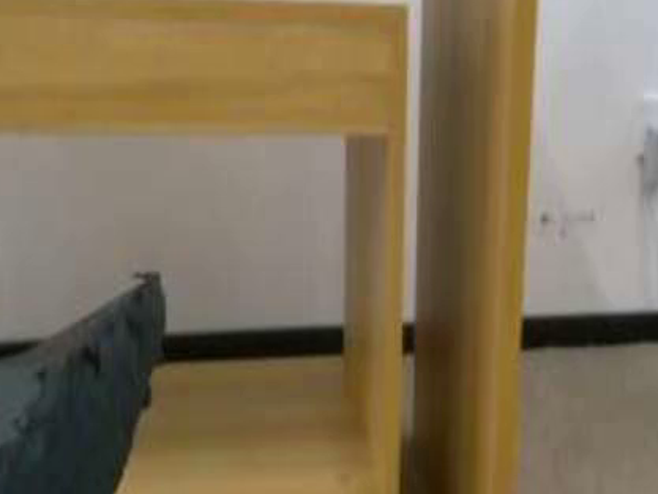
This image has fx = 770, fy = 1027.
**If I'm looking through this camera, how far away is the point at 27,179, in inches? Tell me briefly.**
Maybe 53 in.

**Which would the camera see as farther away: the point at 212,68 or the point at 324,425? Tell me briefly.**
I'd go with the point at 324,425.

**Tell me if the point at 199,382 is beyond 100 in from the camera. Write 1 for yes and 0 for no.**
0

